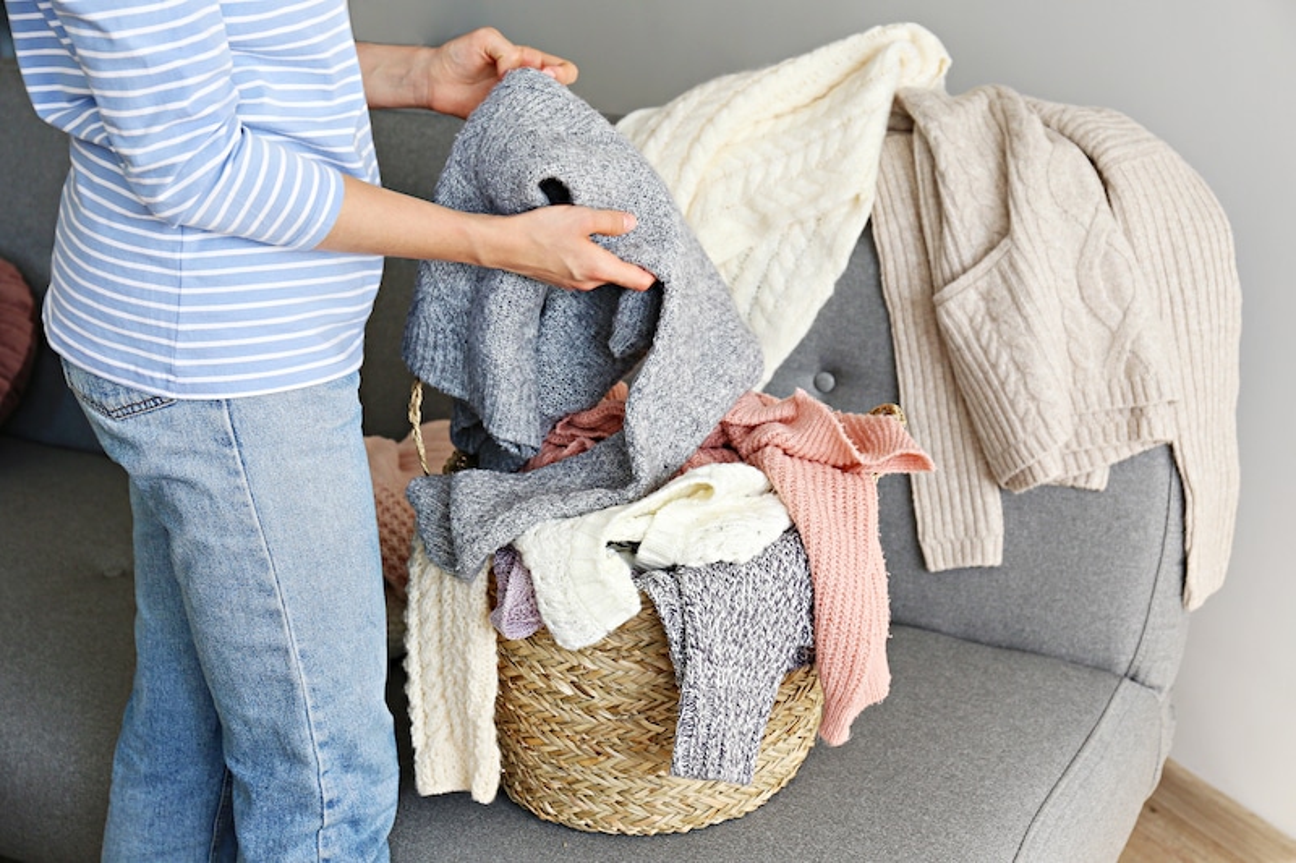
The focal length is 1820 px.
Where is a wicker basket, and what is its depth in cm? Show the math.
Pixel: (619, 726)
Endpoints: (415, 444), (760, 803)
Size in pixels = √((760 - 415)² + (803 - 444)²) = 498 px
Physical size ≈ 49.0 cm
Distance from the camera = focal length × physical size / size in pixels = 1820 × 49.0 / 498 = 179.1 cm
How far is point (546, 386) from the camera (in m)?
1.870
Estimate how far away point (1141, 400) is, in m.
1.998
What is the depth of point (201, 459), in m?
1.587
